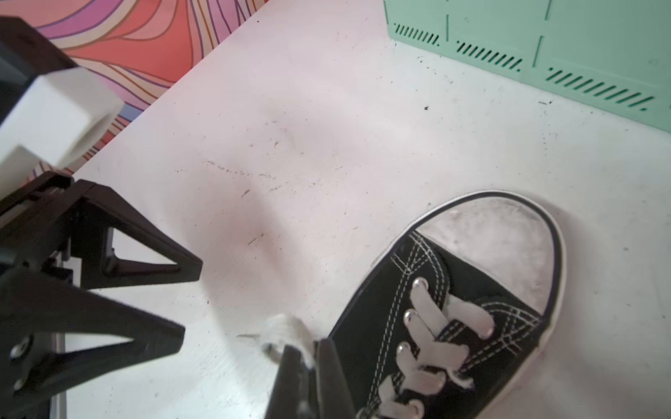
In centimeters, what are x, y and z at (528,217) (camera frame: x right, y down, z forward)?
(10.1, 0.4, 15.9)

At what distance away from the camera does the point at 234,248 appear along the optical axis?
26.2cm

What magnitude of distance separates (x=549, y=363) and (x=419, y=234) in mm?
88

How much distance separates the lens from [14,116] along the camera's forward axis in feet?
0.33

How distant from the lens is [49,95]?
101mm

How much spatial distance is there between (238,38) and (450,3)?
37.7 centimetres

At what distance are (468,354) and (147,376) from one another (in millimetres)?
245

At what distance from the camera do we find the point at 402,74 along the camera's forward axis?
29.8 centimetres

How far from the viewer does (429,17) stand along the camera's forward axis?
0.887 feet

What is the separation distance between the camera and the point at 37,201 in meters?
0.14

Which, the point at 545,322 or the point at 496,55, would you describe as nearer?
the point at 545,322

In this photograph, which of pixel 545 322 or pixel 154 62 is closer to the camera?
pixel 545 322

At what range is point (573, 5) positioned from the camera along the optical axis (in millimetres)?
183

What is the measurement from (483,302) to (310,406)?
0.11 m

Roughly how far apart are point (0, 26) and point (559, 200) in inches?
11.60

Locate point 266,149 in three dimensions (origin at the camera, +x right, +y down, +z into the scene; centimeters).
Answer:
(-8.0, -6.4, 31.3)

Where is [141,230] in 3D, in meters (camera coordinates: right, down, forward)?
(-0.127, 0.013, 0.176)

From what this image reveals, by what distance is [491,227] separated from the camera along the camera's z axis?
16.2 cm

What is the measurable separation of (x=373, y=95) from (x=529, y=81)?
0.13 metres

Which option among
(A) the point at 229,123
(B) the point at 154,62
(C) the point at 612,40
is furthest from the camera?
(B) the point at 154,62

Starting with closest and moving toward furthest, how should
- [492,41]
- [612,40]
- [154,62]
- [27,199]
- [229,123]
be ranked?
[27,199] < [612,40] < [492,41] < [229,123] < [154,62]

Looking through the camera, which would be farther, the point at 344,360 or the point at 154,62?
the point at 154,62

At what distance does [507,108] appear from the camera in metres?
0.24
